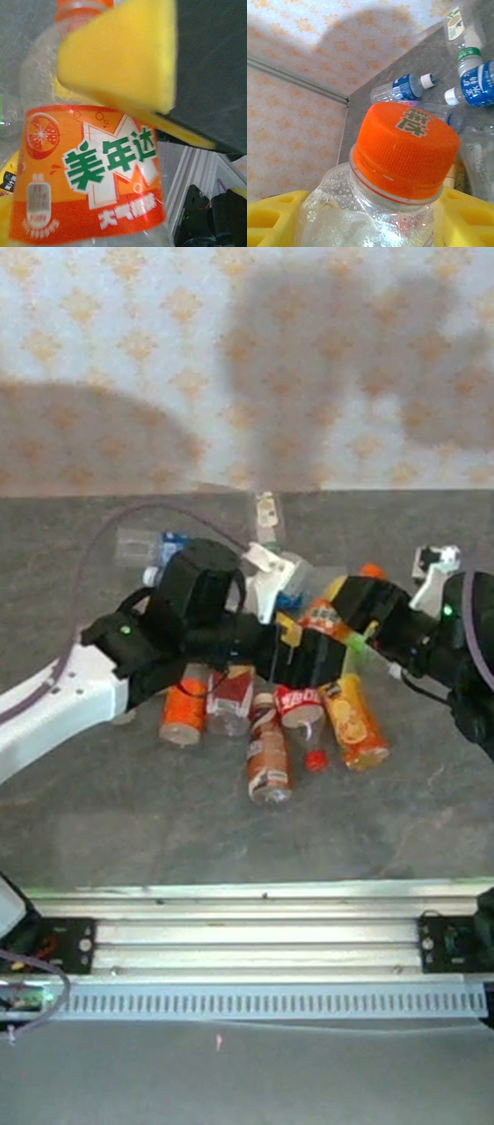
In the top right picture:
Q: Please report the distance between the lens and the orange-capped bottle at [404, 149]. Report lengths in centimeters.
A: Estimated at 6.0 centimeters.
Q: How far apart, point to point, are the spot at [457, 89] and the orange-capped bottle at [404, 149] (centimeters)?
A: That's roughly 32.1 centimeters.
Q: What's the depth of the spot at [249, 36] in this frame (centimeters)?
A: 65.3 centimeters, roughly.
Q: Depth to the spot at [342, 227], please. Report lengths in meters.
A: It's 0.066 meters away.
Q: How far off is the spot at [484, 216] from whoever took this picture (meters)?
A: It's roughly 0.071 meters from the lens.
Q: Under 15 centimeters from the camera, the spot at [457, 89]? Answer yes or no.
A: No
